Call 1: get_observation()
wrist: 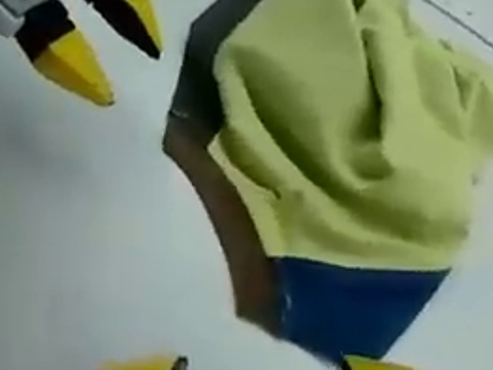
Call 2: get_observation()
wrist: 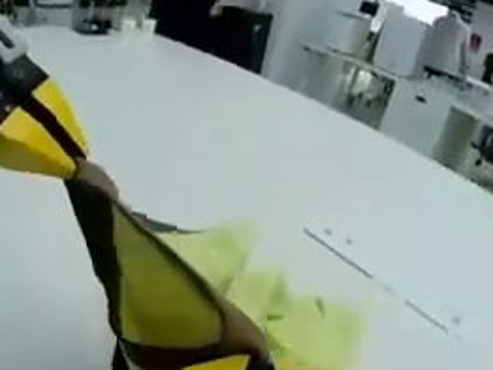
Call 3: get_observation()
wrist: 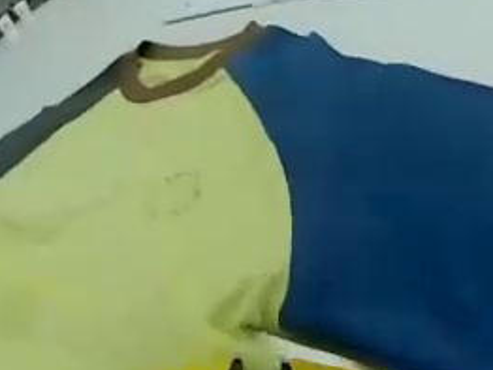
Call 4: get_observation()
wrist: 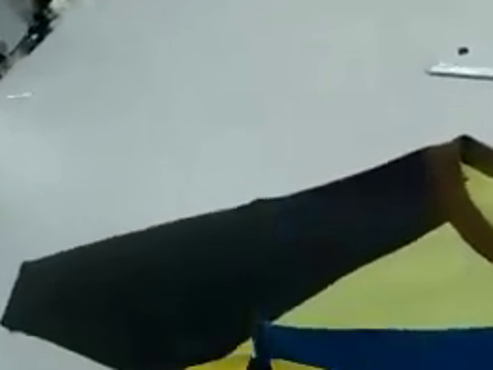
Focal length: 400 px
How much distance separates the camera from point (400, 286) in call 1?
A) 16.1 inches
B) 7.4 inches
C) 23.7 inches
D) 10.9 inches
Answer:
B
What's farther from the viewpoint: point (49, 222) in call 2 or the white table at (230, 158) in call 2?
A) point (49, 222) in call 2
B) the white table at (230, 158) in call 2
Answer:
B
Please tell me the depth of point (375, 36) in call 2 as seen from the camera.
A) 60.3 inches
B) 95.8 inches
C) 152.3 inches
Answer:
B
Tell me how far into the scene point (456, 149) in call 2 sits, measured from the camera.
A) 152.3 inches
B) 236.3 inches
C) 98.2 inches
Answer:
C
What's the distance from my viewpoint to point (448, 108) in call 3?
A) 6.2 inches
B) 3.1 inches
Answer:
A
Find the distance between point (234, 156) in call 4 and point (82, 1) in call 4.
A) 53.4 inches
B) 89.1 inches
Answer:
A
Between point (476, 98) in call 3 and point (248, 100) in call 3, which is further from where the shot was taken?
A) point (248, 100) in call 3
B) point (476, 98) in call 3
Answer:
A
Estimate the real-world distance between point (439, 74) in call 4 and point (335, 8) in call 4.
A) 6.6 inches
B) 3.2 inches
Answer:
A
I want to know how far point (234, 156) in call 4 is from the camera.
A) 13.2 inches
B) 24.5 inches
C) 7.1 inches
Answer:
A
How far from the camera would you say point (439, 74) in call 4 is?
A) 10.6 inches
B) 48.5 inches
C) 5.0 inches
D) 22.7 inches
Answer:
A
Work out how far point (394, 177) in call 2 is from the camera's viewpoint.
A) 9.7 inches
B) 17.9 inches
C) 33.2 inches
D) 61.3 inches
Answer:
C
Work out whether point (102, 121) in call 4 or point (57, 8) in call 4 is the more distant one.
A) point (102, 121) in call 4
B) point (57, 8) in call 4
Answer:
B
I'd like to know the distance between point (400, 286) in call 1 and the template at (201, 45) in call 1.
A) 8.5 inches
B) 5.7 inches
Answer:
A
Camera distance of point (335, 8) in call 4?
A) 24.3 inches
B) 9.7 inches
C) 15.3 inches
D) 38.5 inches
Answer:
C
